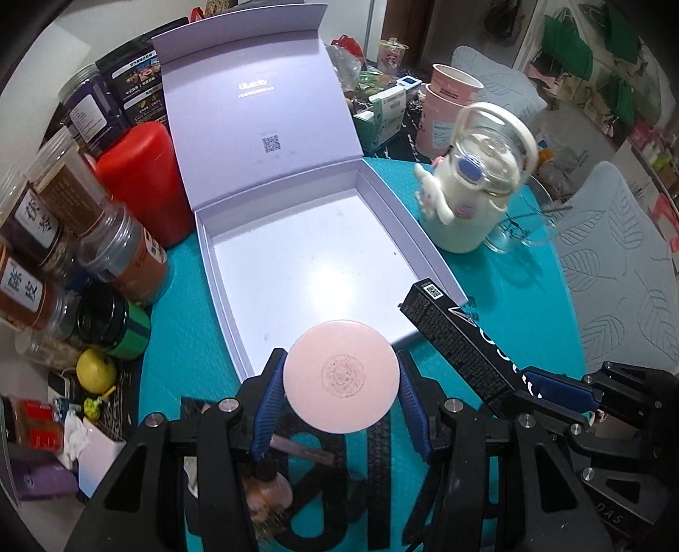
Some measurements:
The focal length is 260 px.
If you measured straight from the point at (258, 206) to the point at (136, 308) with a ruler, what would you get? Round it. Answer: Approximately 19 cm.
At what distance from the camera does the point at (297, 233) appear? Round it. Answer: It's about 32 cm away.
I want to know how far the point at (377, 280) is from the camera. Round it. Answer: The point at (377, 280) sits about 30 cm away.
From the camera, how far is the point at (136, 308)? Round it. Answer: Estimated at 23 cm.
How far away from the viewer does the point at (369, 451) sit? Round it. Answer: Approximately 22 cm.
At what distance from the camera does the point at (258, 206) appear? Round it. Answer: Roughly 30 cm from the viewpoint.
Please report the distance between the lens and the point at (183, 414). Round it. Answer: It's 22 cm away.
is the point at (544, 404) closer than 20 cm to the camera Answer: Yes.
